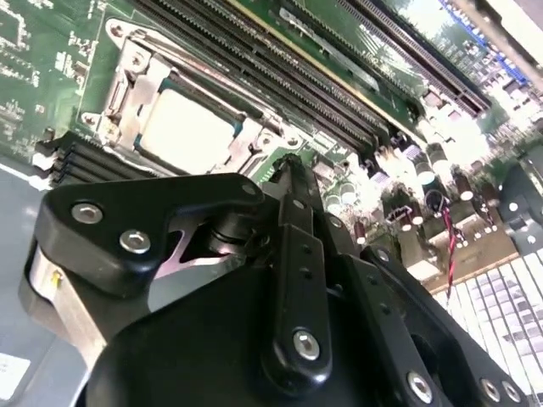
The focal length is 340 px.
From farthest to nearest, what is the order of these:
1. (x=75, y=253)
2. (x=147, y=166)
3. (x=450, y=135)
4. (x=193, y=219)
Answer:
(x=147, y=166), (x=450, y=135), (x=193, y=219), (x=75, y=253)

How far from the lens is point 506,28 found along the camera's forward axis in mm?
66

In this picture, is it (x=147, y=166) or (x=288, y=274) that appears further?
(x=147, y=166)

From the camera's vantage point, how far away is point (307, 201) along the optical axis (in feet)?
0.45

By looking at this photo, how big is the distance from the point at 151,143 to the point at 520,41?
0.16 meters

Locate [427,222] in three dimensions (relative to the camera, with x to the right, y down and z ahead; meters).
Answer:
(0.096, 0.013, 0.204)

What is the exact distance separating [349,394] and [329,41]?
125 mm

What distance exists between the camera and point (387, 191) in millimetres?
194

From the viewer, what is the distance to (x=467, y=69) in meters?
0.14

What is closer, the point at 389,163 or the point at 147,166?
the point at 389,163

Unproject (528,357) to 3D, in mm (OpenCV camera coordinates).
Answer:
(111, 67, 143)

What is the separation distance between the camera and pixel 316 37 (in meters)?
0.12

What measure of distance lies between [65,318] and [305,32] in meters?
0.12

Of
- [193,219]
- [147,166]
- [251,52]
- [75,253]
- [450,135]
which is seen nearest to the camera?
[75,253]

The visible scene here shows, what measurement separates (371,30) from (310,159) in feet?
0.24

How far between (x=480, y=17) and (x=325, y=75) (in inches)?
3.34

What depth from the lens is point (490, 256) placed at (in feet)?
0.58

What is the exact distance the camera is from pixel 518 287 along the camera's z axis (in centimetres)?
16.0

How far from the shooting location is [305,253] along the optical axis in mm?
92

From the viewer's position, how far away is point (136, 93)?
0.16m

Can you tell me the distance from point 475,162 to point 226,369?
0.552 feet

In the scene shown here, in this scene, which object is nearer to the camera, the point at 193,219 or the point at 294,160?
the point at 193,219

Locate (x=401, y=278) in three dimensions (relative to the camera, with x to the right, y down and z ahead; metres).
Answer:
(0.044, 0.026, 0.111)
